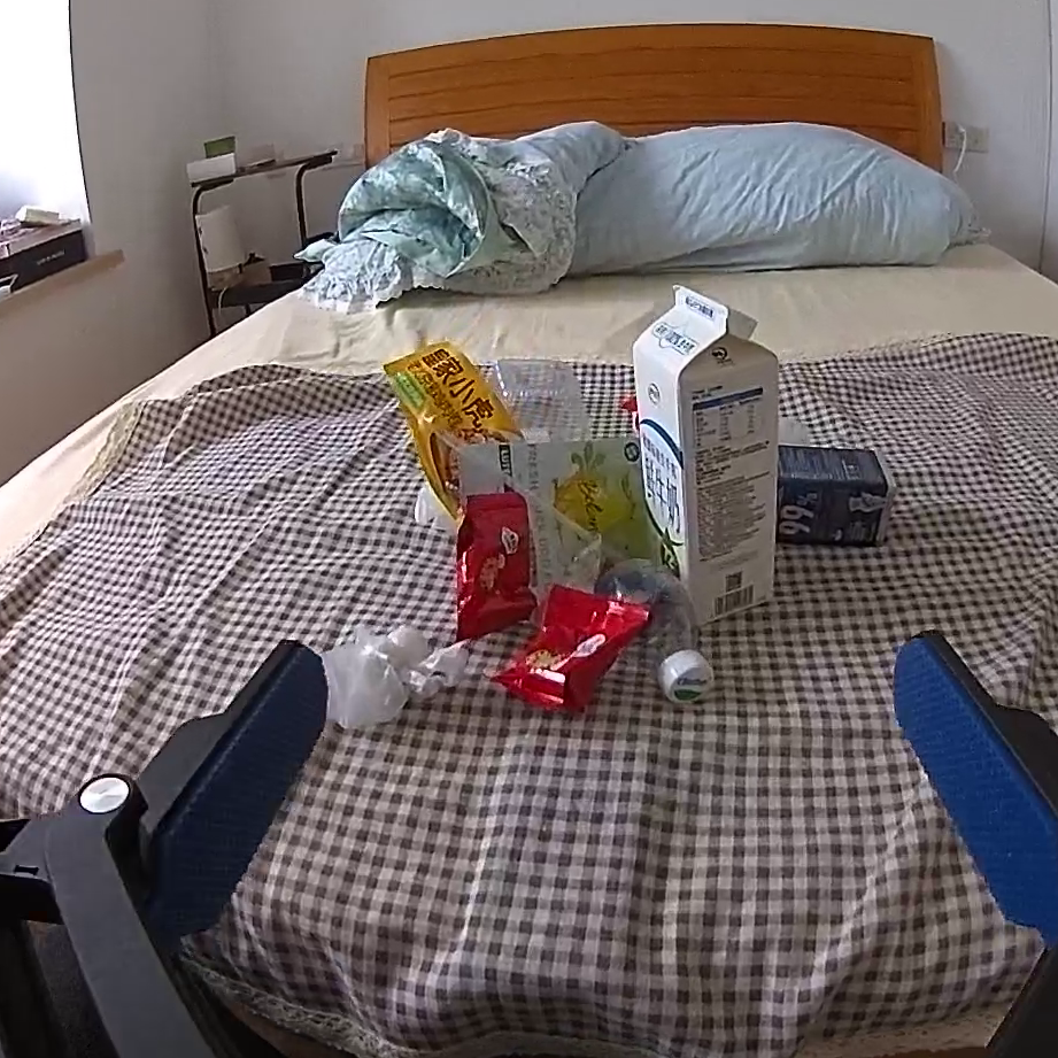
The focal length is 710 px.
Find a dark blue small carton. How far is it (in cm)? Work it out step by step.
Position in the image: (831, 496)
Edges: (830, 545), (834, 447)
Apparent size = sqrt((834 - 830)^2 + (545 - 447)^2) = 98 px
Real size ≈ 8.2 cm
Distance = focal length * real size / apparent size = 710 * 8.2 / 98 = 59.4 cm
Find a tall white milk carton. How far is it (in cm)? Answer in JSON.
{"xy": [710, 462], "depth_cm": 43.2}
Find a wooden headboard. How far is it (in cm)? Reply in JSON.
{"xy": [653, 83], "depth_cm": 183.1}
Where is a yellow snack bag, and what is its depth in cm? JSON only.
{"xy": [446, 416], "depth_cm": 51.7}
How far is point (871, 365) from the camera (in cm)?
88.8
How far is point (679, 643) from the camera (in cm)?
44.8
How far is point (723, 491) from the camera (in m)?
0.446
